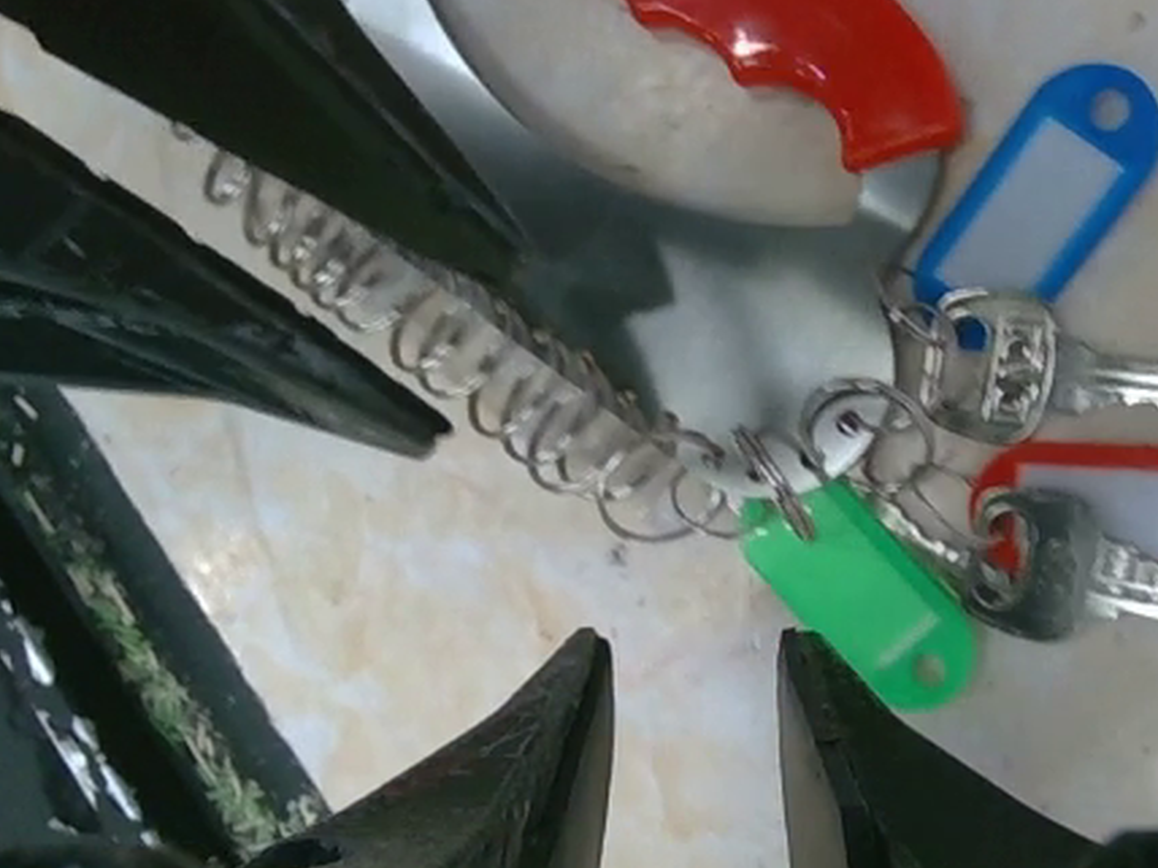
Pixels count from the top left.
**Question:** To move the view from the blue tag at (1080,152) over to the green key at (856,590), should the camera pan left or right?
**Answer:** left

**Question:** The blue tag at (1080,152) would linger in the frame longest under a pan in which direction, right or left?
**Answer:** right

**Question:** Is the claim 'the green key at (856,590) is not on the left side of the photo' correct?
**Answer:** yes

